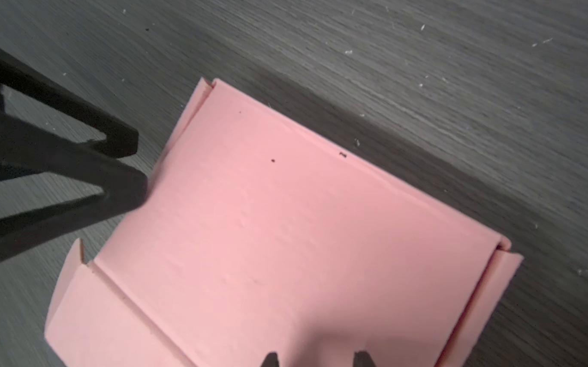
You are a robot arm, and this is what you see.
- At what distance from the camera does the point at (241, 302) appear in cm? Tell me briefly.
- The distance between the lens and the point at (241, 302) is 11.4 cm.
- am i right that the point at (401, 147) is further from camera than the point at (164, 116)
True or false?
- false
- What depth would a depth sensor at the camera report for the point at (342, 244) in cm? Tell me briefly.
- The point at (342, 244) has a depth from the camera of 11.0 cm.
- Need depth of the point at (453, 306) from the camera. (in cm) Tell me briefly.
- In this image, the depth of the point at (453, 306) is roughly 9.2 cm.
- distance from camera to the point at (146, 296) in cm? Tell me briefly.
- The point at (146, 296) appears at a camera distance of 12.7 cm.
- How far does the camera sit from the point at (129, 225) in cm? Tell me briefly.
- The estimated depth of the point at (129, 225) from the camera is 14.4 cm.
